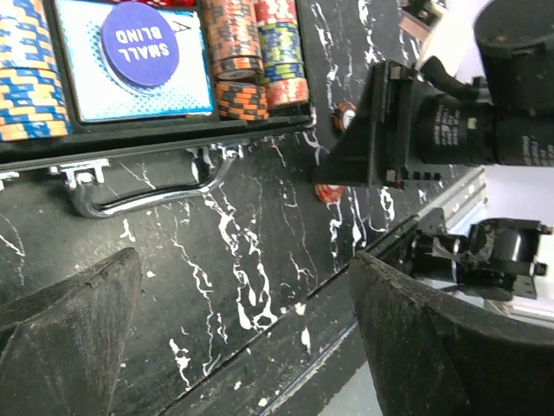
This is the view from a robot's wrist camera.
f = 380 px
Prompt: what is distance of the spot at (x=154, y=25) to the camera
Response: 216 millimetres.

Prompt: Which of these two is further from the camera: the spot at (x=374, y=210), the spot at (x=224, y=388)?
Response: The spot at (x=374, y=210).

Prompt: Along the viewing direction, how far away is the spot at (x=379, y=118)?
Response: 299 millimetres.

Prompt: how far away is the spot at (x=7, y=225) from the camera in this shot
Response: 195 millimetres.

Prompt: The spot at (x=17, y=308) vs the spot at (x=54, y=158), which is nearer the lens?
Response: The spot at (x=17, y=308).

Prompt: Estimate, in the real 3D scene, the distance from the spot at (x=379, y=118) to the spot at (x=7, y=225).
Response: 264 millimetres.

